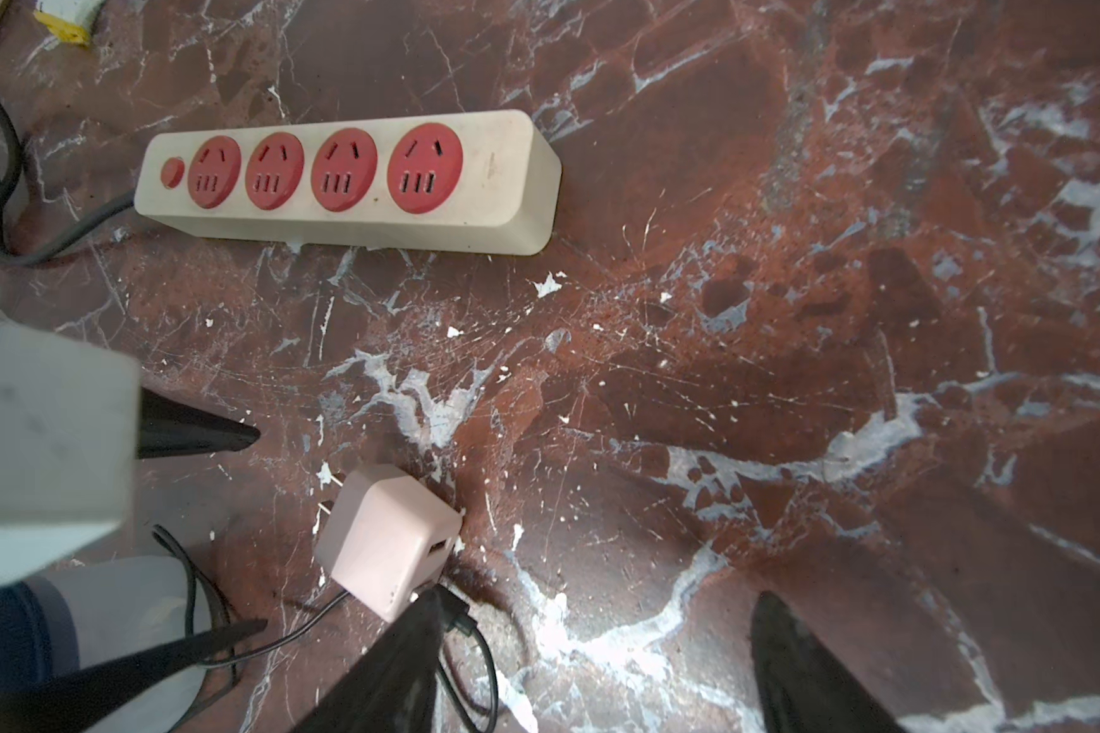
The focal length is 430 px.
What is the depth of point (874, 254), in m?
0.15
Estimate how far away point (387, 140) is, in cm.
18.9
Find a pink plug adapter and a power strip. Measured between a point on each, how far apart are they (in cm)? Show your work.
Pink plug adapter: at (389, 533), depth ~ 16.7 cm
Power strip: at (423, 182), depth ~ 17.6 cm
Offset across the image ~ 13.2 cm
Depth offset = 17.6 - 16.7 = 0.9 cm
Total distance = sqrt(offset across the image**2 + depth offset**2) = sqrt(13.2**2 + 0.9**2) = 13.2 cm
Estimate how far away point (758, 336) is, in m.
0.16
